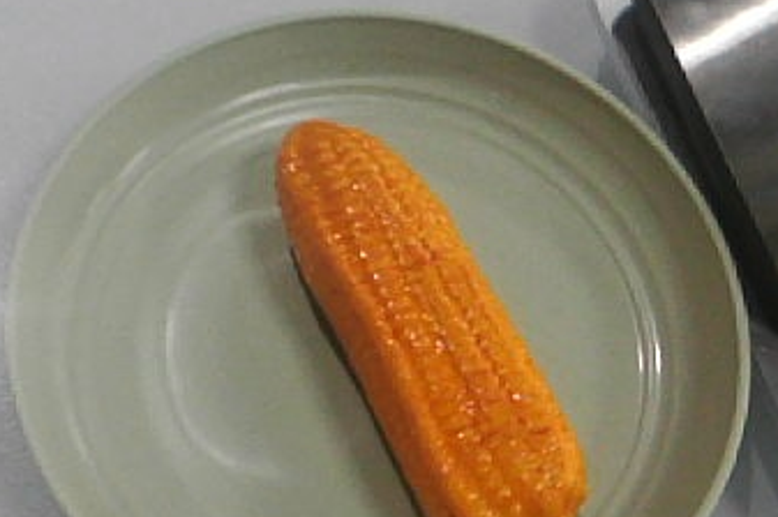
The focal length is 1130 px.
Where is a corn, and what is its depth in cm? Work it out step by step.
Location: (465, 409)
Edges: (355, 372), (497, 300)
Size in pixels = sqrt((497 - 355)**2 + (372 - 300)**2) = 159 px
Actual size ~ 4.1 cm
Depth = focal length * actual size / size in pixels = 1130 * 4.1 / 159 = 29.1 cm
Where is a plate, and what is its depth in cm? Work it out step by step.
Location: (204, 437)
Edges: (10, 348), (744, 348)
Size in pixels = 744 - 10 = 734 px
Actual size ~ 19.5 cm
Depth = focal length * actual size / size in pixels = 1130 * 19.5 / 734 = 30.0 cm
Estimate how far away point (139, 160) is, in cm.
32.7
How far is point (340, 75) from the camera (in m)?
0.350
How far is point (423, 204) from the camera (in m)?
0.304
